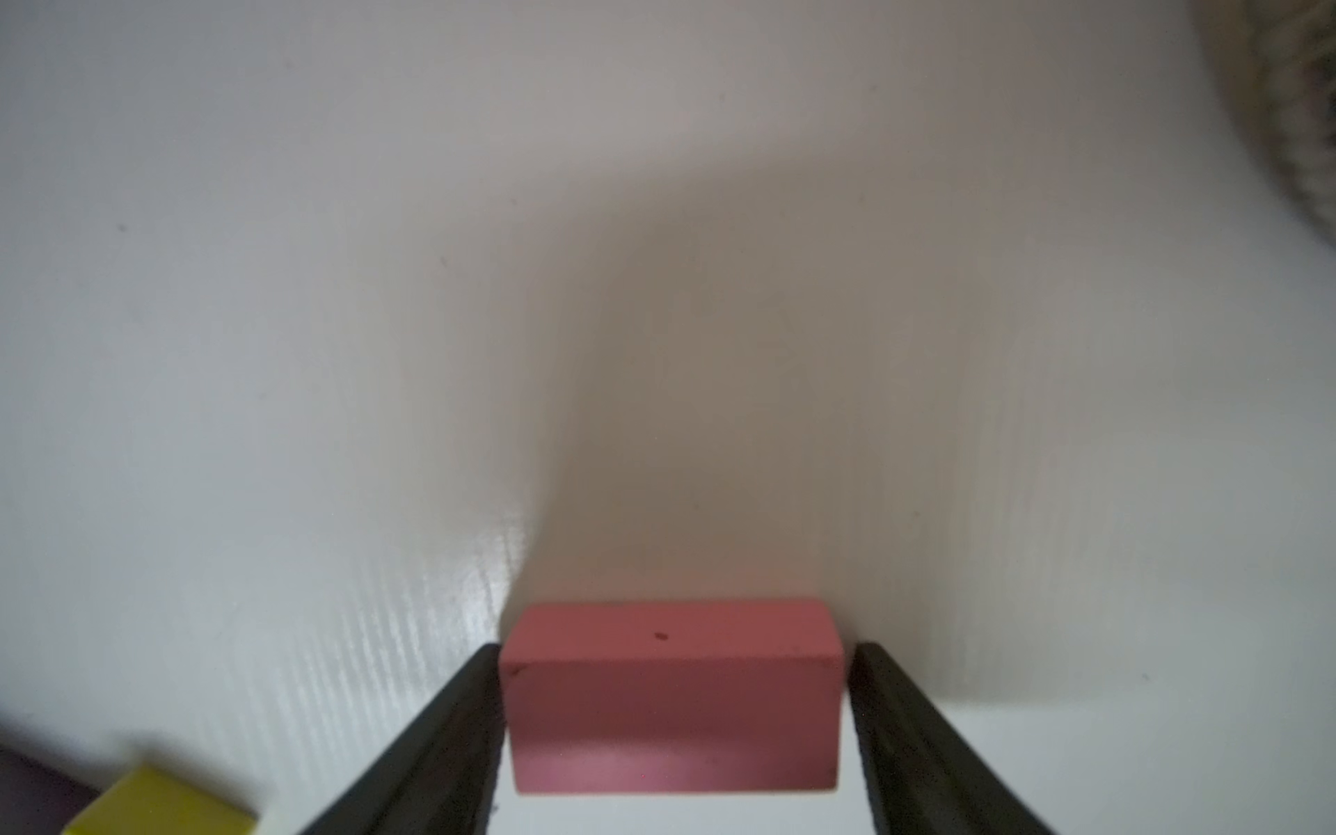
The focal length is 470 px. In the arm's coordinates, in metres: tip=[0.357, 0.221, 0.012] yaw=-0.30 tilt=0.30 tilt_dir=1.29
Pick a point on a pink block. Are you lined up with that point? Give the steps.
Pink block: at (671, 695)
Where the gripper would land: (671, 681)
Offset right in the picture ≈ 0.000 m
Offset up in the picture ≈ 0.007 m (measured in the arm's xy plane; from this camera angle, the point appears below the landing spot)
Picture right, in the arm's axes = (cos(yaw), sin(yaw)) = (cos(-0.30), sin(-0.30)) = (0.955, -0.296)
Picture up, in the arm's axes = (-sin(yaw), cos(yaw)) = (0.296, 0.955)
Move = offset right * picture right + offset up * picture up = 0.000 * (0.955, -0.296) + 0.007 * (0.296, 0.955) = (0.002, 0.007) m
New position = tip + move = (0.357, 0.221) + (0.002, 0.007) = (0.359, 0.228) m
Distance to move = sqrt(0.002^2 + 0.007^2) = 0.007 m
Lined up (within 0.02 m)? 0.007 < 0.02, so yes
